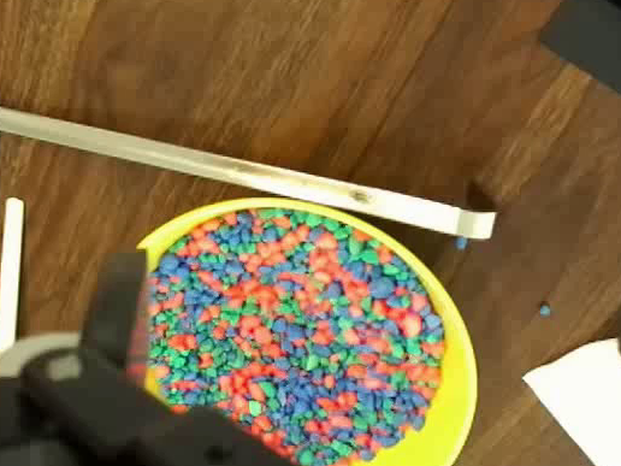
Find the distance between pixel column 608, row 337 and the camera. I'd estimate 45.4 centimetres.
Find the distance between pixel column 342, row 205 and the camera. I'd estimate 40.9 centimetres.
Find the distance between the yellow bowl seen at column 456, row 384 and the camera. I'd estimate 41.1 centimetres.
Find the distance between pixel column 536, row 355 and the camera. I'd estimate 46.3 centimetres.
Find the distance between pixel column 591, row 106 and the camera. I'd estimate 40.7 centimetres.
